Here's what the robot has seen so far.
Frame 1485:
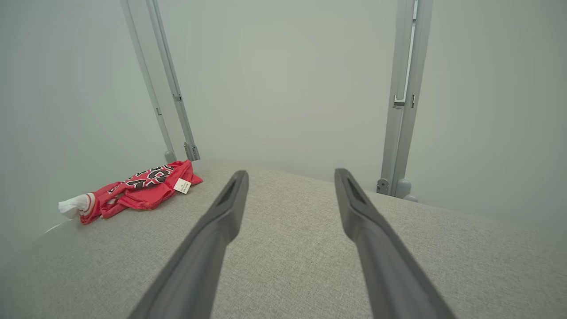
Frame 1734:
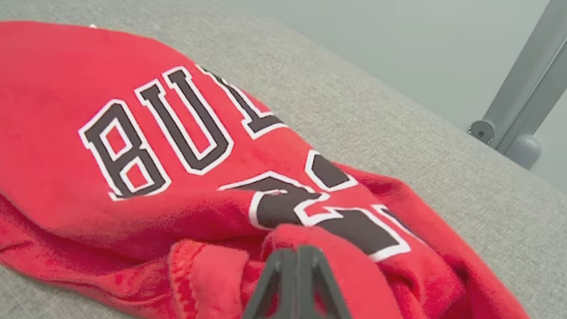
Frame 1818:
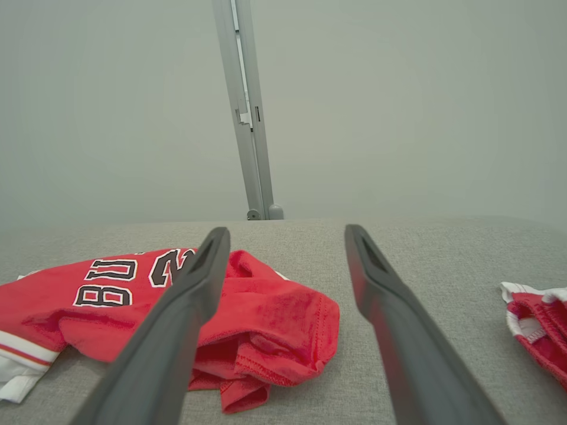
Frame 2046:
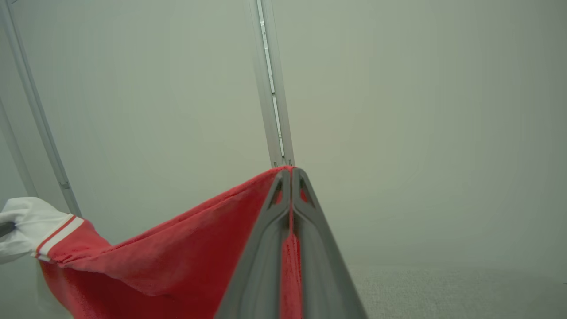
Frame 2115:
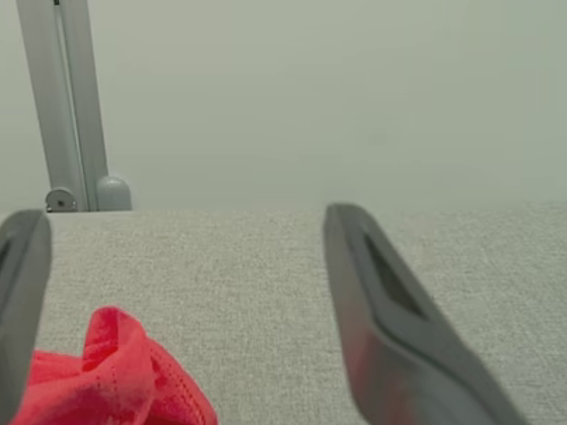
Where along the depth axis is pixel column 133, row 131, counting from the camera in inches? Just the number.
30.6
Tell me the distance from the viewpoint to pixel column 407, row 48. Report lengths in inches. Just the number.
29.5
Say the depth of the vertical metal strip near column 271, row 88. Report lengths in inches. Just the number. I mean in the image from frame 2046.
25.4
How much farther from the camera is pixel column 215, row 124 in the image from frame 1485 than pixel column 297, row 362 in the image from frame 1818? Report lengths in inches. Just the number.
34.0
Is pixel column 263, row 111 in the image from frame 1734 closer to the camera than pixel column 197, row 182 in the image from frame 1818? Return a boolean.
true
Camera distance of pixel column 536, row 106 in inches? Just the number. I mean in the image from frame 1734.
23.5
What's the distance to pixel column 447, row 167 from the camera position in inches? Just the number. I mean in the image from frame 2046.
22.4
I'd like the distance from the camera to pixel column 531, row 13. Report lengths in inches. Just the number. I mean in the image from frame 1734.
21.9
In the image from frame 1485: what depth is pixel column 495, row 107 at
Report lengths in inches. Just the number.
19.6
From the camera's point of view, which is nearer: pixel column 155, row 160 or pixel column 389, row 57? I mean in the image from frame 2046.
pixel column 389, row 57
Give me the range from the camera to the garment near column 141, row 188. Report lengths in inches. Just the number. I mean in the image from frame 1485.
18.6
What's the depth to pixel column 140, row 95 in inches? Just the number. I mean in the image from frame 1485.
37.9
